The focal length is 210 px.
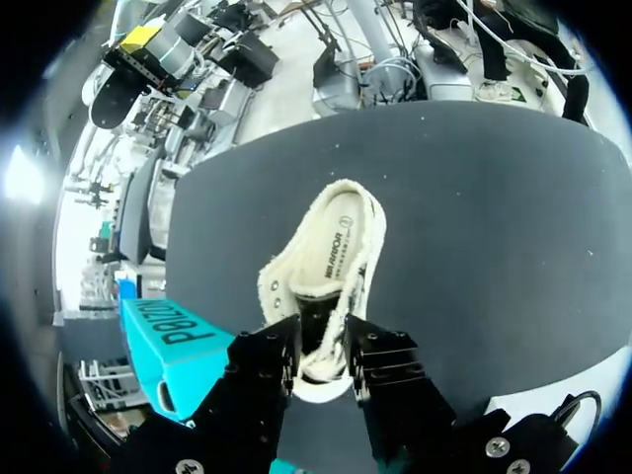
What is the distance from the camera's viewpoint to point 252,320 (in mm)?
313

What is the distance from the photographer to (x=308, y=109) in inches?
49.26

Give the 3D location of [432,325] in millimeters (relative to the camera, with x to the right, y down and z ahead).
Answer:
(120, 90, 193)

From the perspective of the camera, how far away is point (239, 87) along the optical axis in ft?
4.810

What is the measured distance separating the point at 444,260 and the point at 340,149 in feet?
0.641

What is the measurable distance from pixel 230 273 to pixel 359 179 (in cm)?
26.8

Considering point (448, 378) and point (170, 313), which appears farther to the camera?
point (170, 313)

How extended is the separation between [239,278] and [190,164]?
2367mm

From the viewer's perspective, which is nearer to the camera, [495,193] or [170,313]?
[495,193]

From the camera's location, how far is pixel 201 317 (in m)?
0.387

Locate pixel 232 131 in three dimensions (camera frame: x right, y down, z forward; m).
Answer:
(-0.805, -0.999, 1.559)

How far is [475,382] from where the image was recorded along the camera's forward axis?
15.3 cm

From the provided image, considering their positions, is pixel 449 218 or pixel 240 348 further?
pixel 449 218

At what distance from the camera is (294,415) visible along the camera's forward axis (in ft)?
0.848

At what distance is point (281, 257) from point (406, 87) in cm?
104.7

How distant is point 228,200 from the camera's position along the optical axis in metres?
0.371

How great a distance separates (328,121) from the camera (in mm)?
283

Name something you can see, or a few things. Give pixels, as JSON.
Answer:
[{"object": "shoe", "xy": [326, 282]}]
